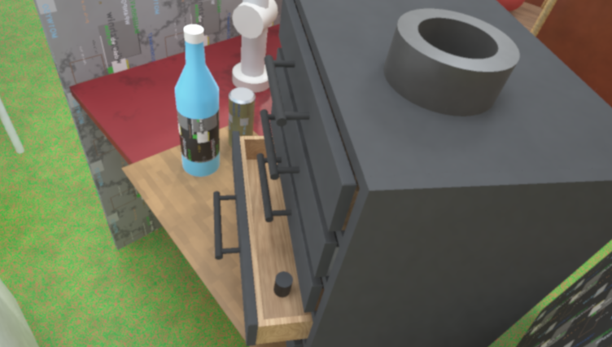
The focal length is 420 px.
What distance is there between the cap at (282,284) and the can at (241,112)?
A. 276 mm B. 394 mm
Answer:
B
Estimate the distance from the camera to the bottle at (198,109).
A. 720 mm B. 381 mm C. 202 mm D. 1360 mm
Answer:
A
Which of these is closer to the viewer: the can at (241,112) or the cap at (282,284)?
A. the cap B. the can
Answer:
A
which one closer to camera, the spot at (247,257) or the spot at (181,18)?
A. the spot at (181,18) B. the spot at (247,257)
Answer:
B
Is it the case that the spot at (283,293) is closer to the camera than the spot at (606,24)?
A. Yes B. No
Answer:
A
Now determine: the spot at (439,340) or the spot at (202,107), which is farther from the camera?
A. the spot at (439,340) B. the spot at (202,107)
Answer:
B
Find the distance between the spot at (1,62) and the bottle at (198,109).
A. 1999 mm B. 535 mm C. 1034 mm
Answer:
A
